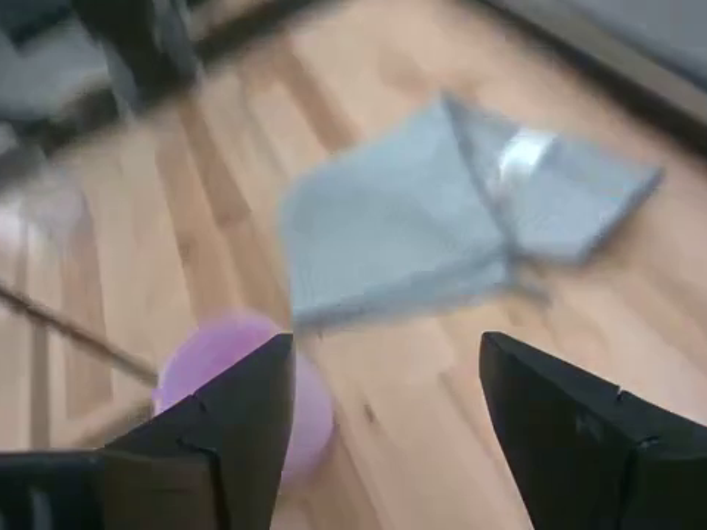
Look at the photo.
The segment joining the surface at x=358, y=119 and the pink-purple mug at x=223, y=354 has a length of thirty centimetres.
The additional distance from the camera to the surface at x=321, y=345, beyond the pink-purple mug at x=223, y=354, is eight centimetres.
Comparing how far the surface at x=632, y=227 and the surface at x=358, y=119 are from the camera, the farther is the surface at x=358, y=119.
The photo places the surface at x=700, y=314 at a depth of thirty centimetres.
